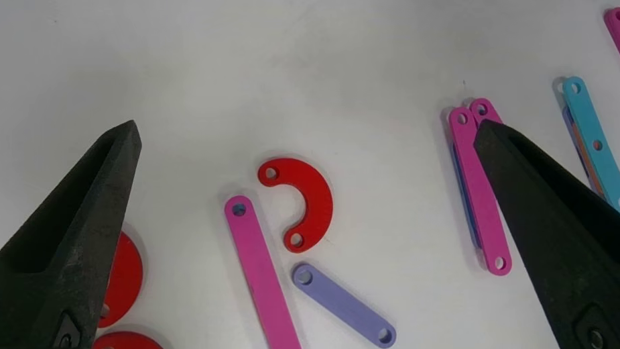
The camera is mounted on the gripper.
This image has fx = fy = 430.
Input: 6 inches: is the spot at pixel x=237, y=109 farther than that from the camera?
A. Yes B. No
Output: A
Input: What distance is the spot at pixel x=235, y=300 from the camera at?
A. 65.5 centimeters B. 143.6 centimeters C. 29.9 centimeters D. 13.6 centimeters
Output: C
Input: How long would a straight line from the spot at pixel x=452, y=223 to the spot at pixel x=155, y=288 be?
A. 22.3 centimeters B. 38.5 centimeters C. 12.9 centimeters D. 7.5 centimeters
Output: A
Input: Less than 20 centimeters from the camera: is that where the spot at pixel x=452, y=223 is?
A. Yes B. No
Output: B
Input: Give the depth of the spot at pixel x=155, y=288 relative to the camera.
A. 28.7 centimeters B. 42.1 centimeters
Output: A
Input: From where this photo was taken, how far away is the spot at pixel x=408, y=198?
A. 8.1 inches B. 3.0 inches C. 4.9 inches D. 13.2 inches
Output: D
